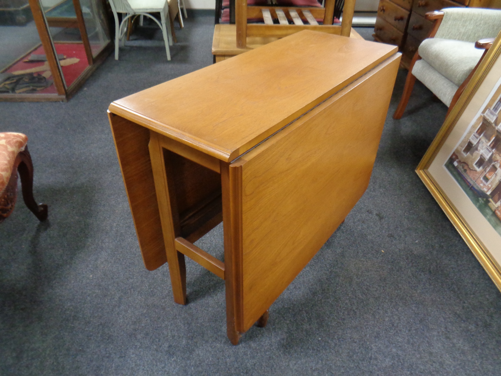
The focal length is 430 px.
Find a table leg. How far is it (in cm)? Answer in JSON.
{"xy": [167, 218], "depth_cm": 146.7}
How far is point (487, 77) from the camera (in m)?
2.032
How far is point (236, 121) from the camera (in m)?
1.210
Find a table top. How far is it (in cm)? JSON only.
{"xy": [251, 92], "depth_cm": 134.1}
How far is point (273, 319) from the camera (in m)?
1.705
